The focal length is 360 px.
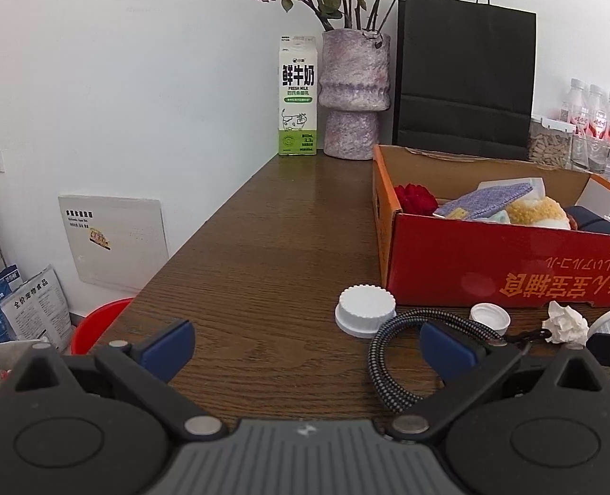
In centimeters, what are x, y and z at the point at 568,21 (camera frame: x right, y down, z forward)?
(58.4, -49.3, 49.6)

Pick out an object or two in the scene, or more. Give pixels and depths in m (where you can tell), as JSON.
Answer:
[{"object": "cable", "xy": [387, 359]}, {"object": "tissue", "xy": [565, 328], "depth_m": 0.191}]

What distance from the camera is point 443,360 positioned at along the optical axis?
0.371 feet

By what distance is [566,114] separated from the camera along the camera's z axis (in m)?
0.566

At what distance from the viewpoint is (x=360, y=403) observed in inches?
6.92

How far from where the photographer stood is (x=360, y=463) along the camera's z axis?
0.050 metres

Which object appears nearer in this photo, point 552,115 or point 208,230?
point 208,230

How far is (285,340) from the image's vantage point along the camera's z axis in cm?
22.1

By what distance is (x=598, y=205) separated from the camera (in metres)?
0.352

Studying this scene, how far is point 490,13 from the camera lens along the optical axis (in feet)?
1.540

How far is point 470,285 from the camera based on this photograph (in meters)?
0.232

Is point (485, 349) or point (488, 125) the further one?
point (488, 125)

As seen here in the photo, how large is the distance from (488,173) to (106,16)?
3.115 feet

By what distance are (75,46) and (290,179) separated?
794 mm

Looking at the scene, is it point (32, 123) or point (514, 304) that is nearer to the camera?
point (514, 304)

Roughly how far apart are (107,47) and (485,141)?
92.0cm

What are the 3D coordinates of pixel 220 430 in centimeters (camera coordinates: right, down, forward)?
(-1.6, 3.4, 5.9)

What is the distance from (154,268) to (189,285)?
804 mm
